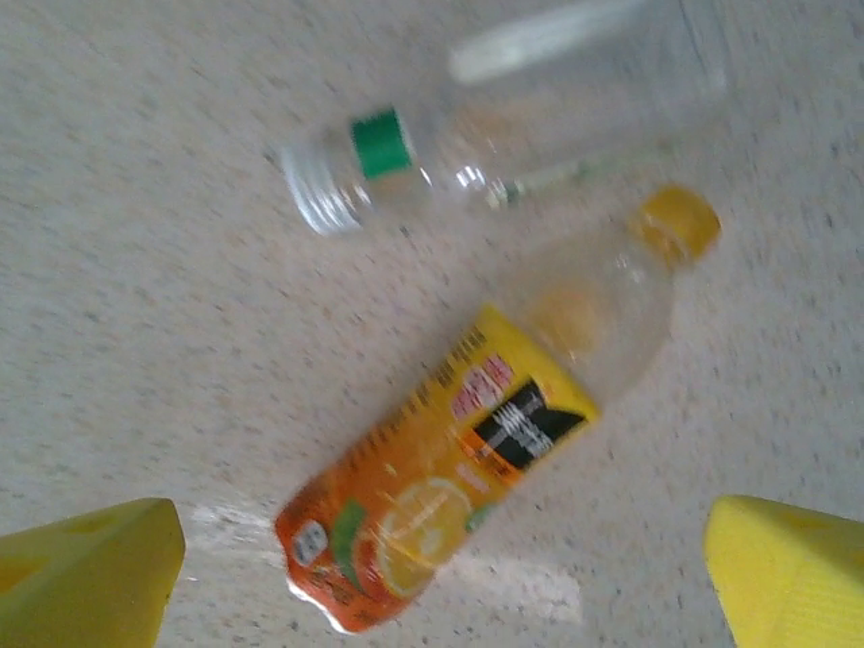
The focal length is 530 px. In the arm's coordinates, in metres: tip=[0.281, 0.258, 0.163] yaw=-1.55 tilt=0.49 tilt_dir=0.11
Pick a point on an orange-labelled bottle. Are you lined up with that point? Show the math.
Orange-labelled bottle: at (466, 479)
Where the gripper would land: (453, 438)
Error right in the picture ≈ 0.005 m
Error up in the picture ≈ -0.015 m
Picture right, in the arm's axes = (cos(yaw), sin(yaw)) = (cos(-1.55), sin(-1.55)) = (0.021, -1.000)
Picture up, in the arm's axes = (-sin(yaw), cos(yaw)) = (1.000, 0.021)
Move = error right × picture right + error up × picture up = 0.005 × (0.021, -1.000) + (-0.015) × (1.000, 0.021) = (-0.015, -0.005) m
New position = tip + move = (0.281, 0.258) + (-0.015, -0.005) = (0.266, 0.253) m
Length of the move = √((-0.015)² + (-0.005)²) = 0.016 m
Lined up (within 0.02 m)? 0.016 < 0.02, so yes
